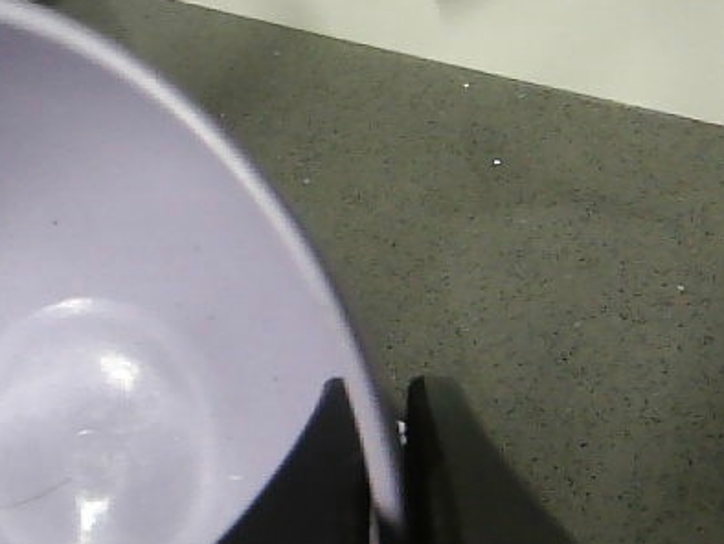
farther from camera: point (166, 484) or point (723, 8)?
point (723, 8)

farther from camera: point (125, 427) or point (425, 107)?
point (425, 107)

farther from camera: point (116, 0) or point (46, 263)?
point (116, 0)

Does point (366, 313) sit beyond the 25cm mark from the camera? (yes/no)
yes

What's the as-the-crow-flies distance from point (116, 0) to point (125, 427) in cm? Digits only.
78.7

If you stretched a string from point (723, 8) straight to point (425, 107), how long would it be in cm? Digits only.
22.0

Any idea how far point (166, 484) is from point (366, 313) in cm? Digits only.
39.3

